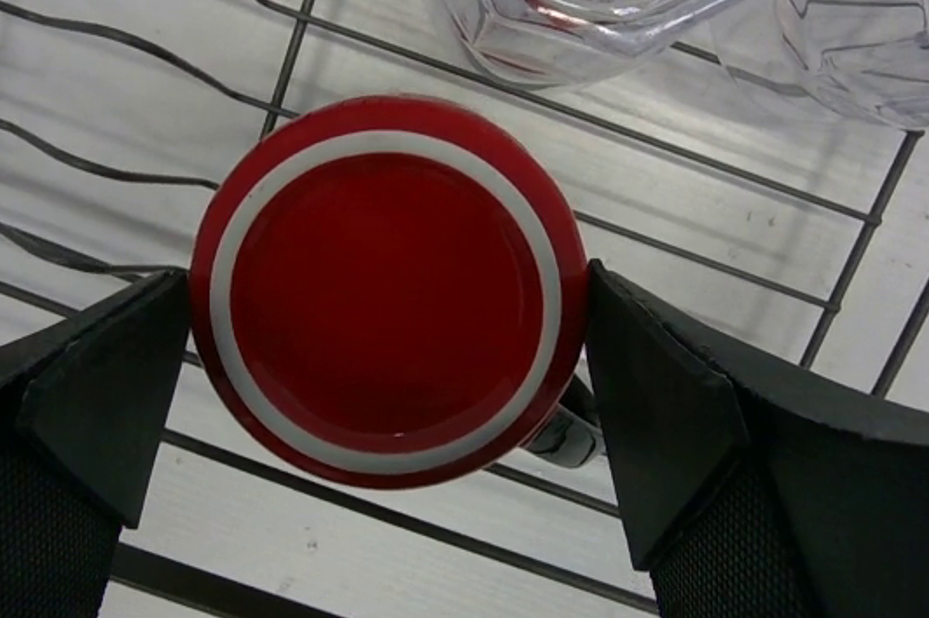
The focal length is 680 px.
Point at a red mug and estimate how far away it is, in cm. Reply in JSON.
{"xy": [392, 266], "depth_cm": 13.8}
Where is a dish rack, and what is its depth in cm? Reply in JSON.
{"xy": [128, 27], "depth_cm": 23.9}
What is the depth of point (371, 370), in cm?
14.2
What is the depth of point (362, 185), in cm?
13.6
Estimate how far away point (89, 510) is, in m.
0.104
